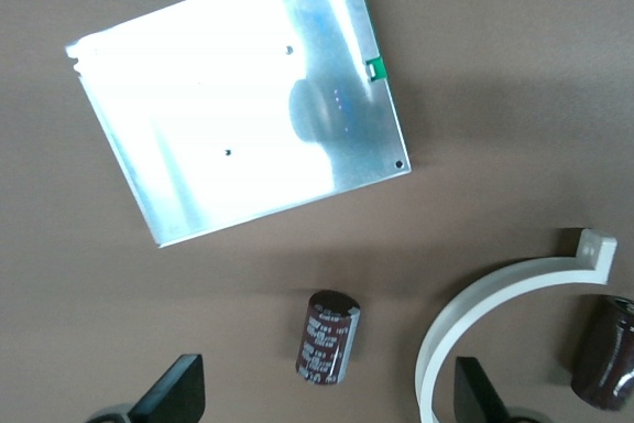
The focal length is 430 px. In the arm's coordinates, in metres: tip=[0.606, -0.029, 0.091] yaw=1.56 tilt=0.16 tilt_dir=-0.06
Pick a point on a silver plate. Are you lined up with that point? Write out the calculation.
Silver plate: pixel (237, 104)
Where the gripper would land: (339, 282)
Offset right in the image ≈ -0.041 m
Offset up in the image ≈ 0.104 m
Image right, in the arm's axes = (cos(yaw), sin(yaw)) = (cos(1.56), sin(1.56)) = (0.011, 1.000)
Image up, in the arm's axes = (-sin(yaw), cos(yaw)) = (-1.000, 0.011)
Move = offset right × image right + offset up × image up = -0.041 × (0.011, 1.000) + 0.104 × (-1.000, 0.011) = (-0.104, -0.040) m
Target = tip + move = (0.606, -0.029) + (-0.104, -0.040) = (0.502, -0.069) m
Distance to move = √((-0.104)² + (-0.040)²) = 0.111 m
Lined up (within 0.02 m)? 0.111 ≥ 0.02, so no
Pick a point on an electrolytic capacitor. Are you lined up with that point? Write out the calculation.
Electrolytic capacitor: pixel (329, 338)
Where the gripper would land: (339, 282)
Offset right in the image ≈ -0.005 m
Offset up in the image ≈ -0.021 m
Image right, in the arm's axes = (cos(yaw), sin(yaw)) = (cos(1.56), sin(1.56)) = (0.011, 1.000)
Image up, in the arm's axes = (-sin(yaw), cos(yaw)) = (-1.000, 0.011)
Move = offset right × image right + offset up × image up = -0.005 × (0.011, 1.000) + (-0.021) × (-1.000, 0.011) = (0.021, -0.005) m
Target = tip + move = (0.606, -0.029) + (0.021, -0.005) = (0.627, -0.034) m
Distance to move = √(0.021² + (-0.005)²) = 0.022 m
Lined up (within 0.02 m)? 0.022 ≥ 0.02, so no
